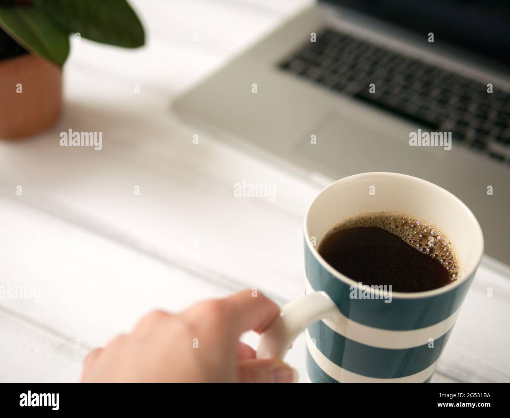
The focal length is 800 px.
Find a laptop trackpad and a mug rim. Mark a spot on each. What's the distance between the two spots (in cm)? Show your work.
Laptop trackpad: at (364, 147), depth ~ 61.1 cm
Mug rim: at (377, 290), depth ~ 35.6 cm
Offset in the image plane ~ 8.9 cm
Depth offset = 61.1 - 35.6 = 25.5 cm
Distance = sqrt(offset in the image plane**2 + depth offset**2) = sqrt(8.9**2 + 25.5**2) = 27.0 cm
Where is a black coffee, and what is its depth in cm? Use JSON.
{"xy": [390, 251], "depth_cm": 41.8}
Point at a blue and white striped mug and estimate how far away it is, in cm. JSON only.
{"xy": [372, 317], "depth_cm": 37.1}
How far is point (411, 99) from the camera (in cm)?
65.8
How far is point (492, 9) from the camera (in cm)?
65.1
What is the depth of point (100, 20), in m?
0.57
